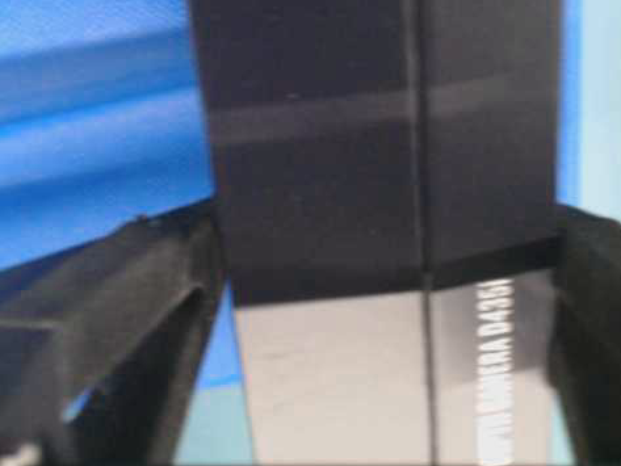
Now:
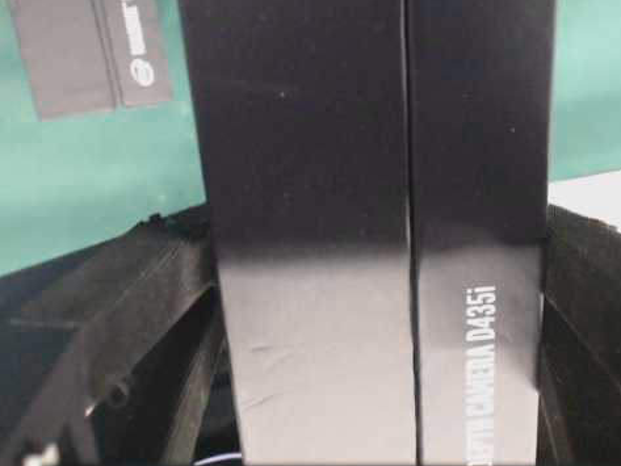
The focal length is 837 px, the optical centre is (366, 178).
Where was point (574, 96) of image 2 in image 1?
out of view
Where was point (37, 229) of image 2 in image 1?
out of view
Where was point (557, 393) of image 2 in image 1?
on the gripper
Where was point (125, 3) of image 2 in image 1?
out of view
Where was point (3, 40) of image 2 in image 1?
out of view
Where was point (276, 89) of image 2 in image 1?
moved
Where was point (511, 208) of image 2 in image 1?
moved
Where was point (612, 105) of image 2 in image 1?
out of view
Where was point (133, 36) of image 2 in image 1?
out of view
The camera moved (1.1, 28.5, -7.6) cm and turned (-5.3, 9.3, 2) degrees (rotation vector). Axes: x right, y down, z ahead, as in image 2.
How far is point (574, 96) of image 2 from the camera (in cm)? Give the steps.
In image 1: out of view, so can't triangulate
Estimated depth ~ 52.4 cm
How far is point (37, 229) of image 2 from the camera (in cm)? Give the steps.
In image 1: out of view, so can't triangulate
Estimated depth ~ 46.2 cm
